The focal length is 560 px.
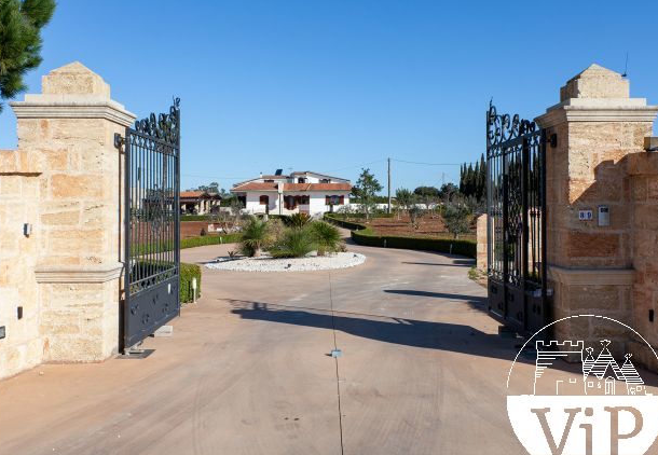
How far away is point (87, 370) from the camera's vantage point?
252 inches

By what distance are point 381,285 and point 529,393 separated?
943 cm

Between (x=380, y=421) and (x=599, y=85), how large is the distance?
4.74m

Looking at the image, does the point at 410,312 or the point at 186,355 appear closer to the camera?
the point at 186,355

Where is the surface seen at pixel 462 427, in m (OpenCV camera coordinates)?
(1.10, 1.65, 4.63)

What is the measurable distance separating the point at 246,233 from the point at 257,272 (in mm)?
4591

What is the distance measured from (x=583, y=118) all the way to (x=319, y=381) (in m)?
4.28

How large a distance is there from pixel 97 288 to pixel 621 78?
22.1 ft

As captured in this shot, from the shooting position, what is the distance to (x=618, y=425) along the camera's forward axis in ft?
15.1

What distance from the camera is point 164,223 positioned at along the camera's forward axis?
8438 millimetres

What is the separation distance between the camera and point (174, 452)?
13.8 feet

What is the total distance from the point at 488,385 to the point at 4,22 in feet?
37.1

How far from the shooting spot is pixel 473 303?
38.4ft

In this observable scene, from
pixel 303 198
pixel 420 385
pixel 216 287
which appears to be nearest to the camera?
pixel 420 385

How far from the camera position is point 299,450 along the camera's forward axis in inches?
166

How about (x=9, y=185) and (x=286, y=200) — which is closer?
(x=9, y=185)

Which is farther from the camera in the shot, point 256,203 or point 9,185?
point 256,203

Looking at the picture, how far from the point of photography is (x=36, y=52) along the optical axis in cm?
1263

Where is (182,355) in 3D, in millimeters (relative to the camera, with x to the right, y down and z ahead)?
(-1855, 1622, 7168)

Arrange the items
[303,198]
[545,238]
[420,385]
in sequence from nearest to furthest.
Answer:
1. [420,385]
2. [545,238]
3. [303,198]

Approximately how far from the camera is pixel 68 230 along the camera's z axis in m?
6.66

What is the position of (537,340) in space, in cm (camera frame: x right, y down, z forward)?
(262, 142, 705)

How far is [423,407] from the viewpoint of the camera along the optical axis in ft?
16.8
